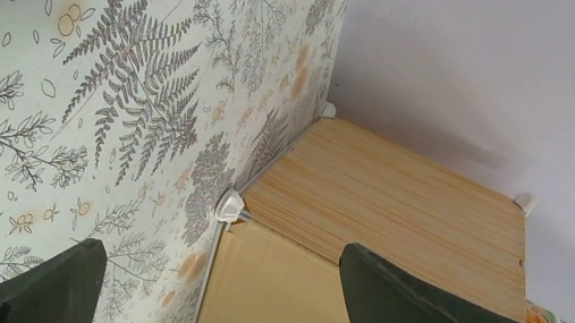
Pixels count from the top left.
- fingertip distance (the fern-print cloth at x=75, y=77) (mm): 105
